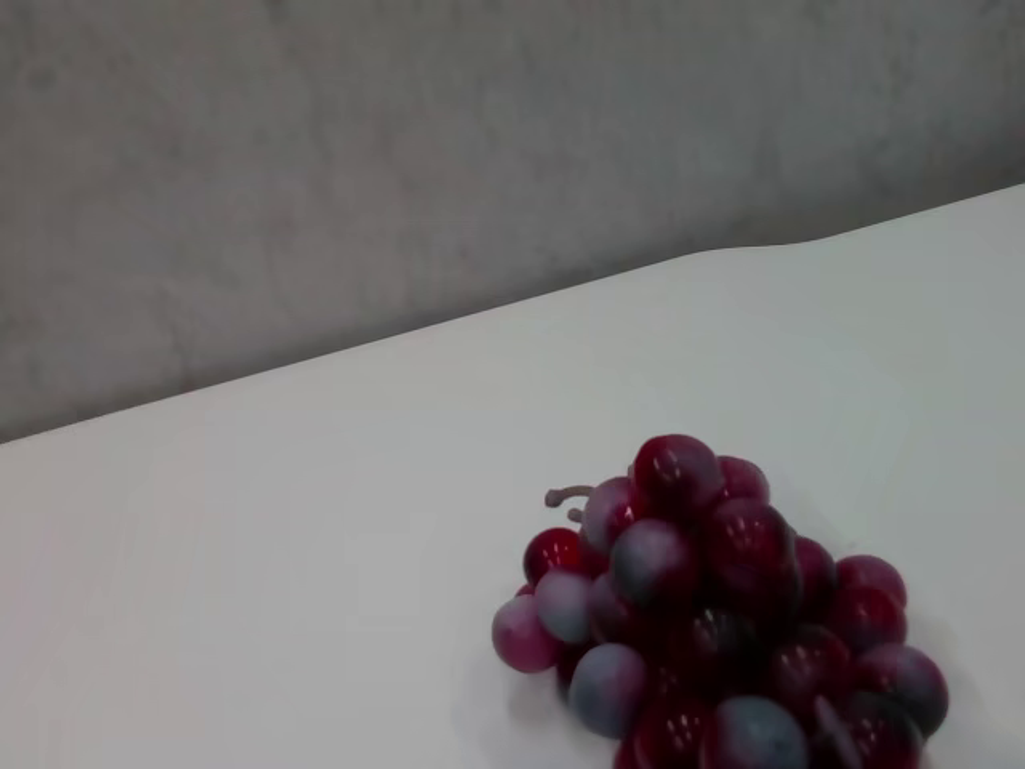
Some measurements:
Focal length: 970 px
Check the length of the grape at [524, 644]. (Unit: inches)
It comes to about 0.7 inches.
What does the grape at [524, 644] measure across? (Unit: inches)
0.5 inches wide.
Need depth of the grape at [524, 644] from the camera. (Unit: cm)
I'd estimate 24.4 centimetres.
